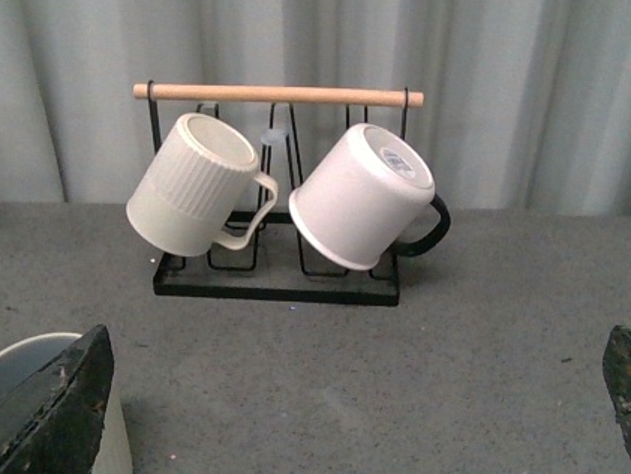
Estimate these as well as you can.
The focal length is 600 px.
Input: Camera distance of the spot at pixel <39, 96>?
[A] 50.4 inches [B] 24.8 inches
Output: [B] 24.8 inches
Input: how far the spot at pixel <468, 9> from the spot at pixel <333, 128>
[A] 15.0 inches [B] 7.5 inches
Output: [B] 7.5 inches
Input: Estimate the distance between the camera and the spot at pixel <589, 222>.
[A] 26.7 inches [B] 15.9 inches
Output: [A] 26.7 inches
